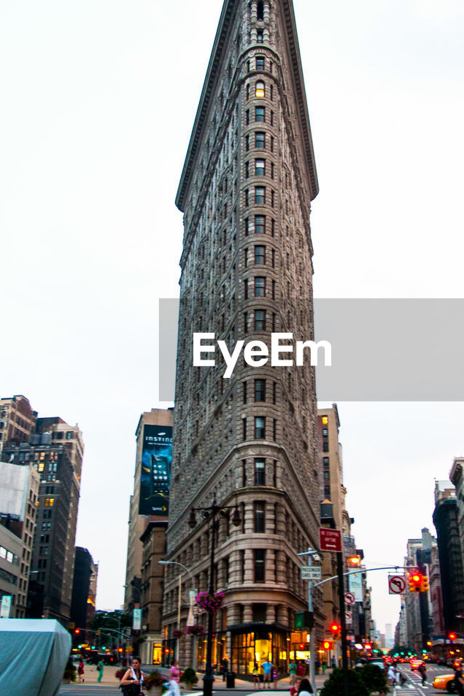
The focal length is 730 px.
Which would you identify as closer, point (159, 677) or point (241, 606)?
point (159, 677)

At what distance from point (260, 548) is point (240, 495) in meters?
4.85

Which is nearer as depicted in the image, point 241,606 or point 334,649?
point 241,606

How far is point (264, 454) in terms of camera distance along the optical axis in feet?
209

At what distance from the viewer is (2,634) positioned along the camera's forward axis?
17.6m

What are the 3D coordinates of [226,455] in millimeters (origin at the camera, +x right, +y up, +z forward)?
(-482, -10012, 68146)

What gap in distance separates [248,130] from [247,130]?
11 centimetres

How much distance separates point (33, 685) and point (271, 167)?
66.2 meters

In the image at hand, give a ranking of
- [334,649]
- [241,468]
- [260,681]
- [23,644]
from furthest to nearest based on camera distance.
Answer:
[334,649]
[241,468]
[260,681]
[23,644]

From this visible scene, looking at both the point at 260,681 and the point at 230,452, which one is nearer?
the point at 260,681

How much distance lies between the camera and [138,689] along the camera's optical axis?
1730cm

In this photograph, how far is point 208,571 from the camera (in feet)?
231

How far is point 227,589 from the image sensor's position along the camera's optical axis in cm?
6037

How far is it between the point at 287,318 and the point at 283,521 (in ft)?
75.0

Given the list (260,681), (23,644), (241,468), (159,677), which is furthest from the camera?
(241,468)

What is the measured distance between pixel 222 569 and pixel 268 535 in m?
7.05

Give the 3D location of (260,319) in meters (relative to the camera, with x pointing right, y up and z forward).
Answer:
(2.76, 2.67, 69.46)

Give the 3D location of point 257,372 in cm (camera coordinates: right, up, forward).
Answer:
(232, -222, 6652)

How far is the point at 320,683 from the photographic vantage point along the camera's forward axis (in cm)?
4663

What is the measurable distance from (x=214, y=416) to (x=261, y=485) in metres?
17.0

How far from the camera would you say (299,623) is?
32187 millimetres

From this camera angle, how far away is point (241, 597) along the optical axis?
5878 cm

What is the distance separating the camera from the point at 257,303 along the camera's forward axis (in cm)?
6959
